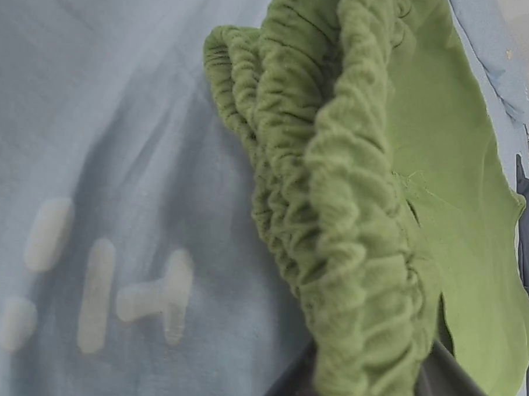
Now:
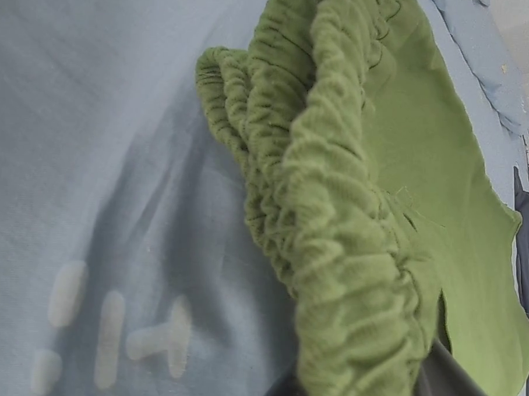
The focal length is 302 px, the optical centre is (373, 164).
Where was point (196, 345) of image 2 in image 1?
[195, 308]
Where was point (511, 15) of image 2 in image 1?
[514, 4]
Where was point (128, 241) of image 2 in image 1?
[123, 183]
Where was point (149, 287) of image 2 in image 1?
[144, 237]
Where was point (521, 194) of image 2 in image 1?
[523, 181]
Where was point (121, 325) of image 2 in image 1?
[109, 279]
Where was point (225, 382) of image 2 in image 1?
[226, 352]
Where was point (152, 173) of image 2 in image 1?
[154, 113]
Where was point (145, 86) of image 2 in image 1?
[151, 24]
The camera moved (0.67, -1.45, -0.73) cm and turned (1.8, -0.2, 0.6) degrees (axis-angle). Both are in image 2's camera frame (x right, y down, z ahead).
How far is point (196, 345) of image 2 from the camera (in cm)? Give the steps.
Match in image 1: (195, 308)
Lens distortion: too large to triangulate
Depth ≈ 7.9 cm
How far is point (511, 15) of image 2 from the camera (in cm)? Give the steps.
Match in image 1: (514, 4)
Lens distortion: too large to triangulate
Depth ≈ 153.6 cm
